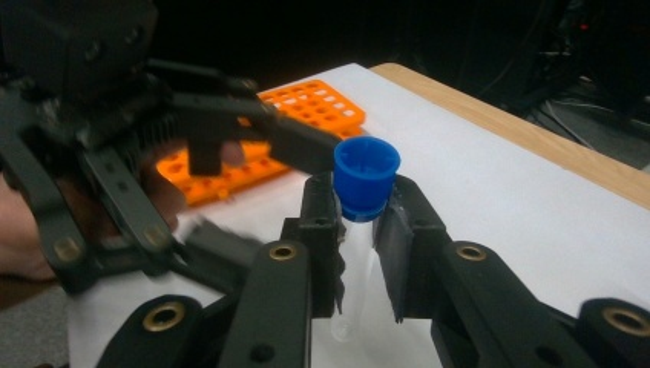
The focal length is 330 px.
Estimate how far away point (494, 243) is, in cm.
30.7
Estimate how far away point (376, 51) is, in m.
1.532
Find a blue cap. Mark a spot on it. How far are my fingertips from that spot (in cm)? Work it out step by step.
Where the fingertips would meet: at (350, 203), depth ≈ 11.2 cm
Blue cap: at (367, 157), depth ≈ 7.5 cm
Forward = object depth − fingertip depth = 7.5 − 11.2 = -3.7 cm
Right of the fingertips ≈ 0.1 cm
Down from the fingertips ≈ -1.2 cm
Total distance = √(forward² + right² + down²) = √((-3.7)² + 0.1² + (-1.2)²) = 3.9 cm
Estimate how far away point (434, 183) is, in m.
0.373
